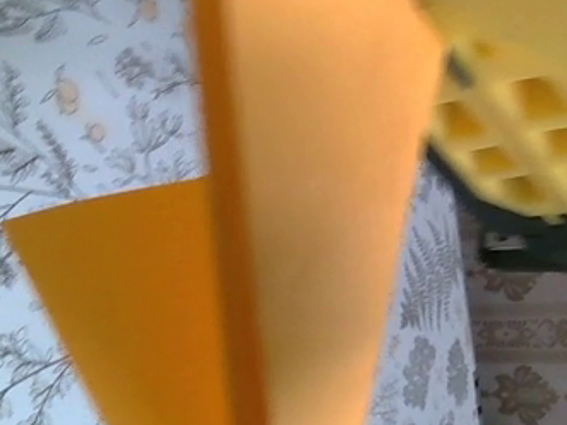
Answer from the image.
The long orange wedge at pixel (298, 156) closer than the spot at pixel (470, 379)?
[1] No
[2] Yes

2

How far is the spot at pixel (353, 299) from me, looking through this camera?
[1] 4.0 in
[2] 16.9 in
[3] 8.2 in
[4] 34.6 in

1

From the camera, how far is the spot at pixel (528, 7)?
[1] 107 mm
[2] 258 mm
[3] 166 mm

1

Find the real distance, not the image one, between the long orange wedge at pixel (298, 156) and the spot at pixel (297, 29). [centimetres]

1.7 cm

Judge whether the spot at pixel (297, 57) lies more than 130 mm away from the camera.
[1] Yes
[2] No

2

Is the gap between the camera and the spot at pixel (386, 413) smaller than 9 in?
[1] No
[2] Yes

1

